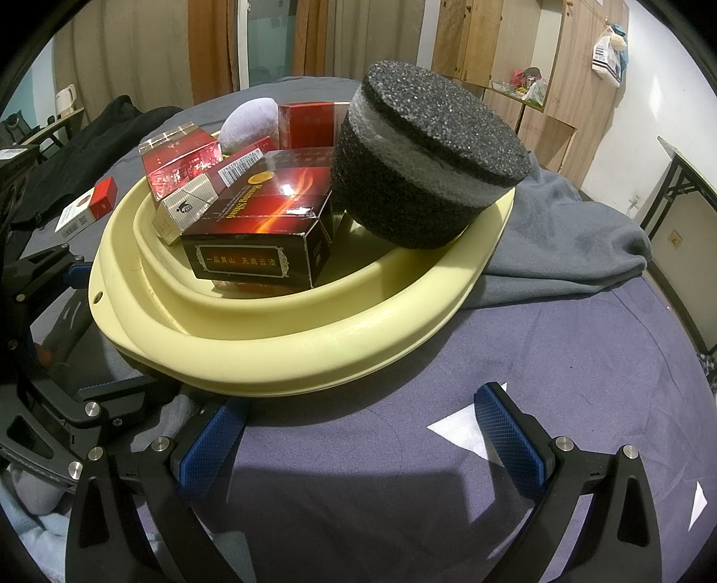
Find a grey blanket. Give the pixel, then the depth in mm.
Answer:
(559, 242), 154 mm

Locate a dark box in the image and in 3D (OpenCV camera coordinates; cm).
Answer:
[265,233], at (-3.2, -2.4, 9.1)

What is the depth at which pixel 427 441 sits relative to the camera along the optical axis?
0.326 feet

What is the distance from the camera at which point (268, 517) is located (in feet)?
0.258

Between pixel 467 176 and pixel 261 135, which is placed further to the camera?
pixel 261 135

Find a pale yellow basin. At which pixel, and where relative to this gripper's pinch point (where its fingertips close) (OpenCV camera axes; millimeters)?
[278,354], offset (-21, -24, -61)

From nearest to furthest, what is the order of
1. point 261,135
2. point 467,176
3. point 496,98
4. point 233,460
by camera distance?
point 467,176, point 233,460, point 261,135, point 496,98

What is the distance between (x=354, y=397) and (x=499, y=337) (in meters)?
0.077

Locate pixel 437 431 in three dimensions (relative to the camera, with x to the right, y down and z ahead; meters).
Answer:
(0.032, 0.051, 0.102)

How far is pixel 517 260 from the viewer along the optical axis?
0.468 ft

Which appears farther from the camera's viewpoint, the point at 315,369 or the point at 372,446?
the point at 372,446

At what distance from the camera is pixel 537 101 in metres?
1.025

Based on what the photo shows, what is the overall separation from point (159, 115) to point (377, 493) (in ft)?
2.367

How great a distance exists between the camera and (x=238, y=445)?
95 mm

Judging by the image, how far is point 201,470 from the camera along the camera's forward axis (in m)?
0.064

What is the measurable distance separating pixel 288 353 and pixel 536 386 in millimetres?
116

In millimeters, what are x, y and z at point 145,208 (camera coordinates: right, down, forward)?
(-136, -61, 134)

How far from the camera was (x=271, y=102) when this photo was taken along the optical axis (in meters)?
0.186

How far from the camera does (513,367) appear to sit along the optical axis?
118 millimetres

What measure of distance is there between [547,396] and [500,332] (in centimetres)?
4.2
